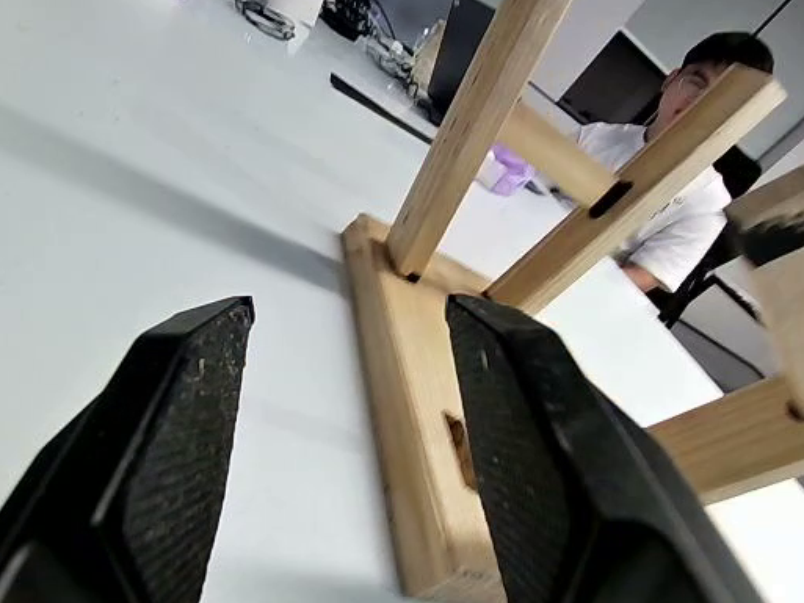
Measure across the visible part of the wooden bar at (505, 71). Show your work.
True size ≈ 3.0 cm
Endpoints: (475, 56), (525, 82)
Size in pixels = √((525 - 475)² + (82 - 56)²) = 56 px
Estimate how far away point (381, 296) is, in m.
0.261
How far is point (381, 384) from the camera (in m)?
0.220
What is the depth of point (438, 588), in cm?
15.9
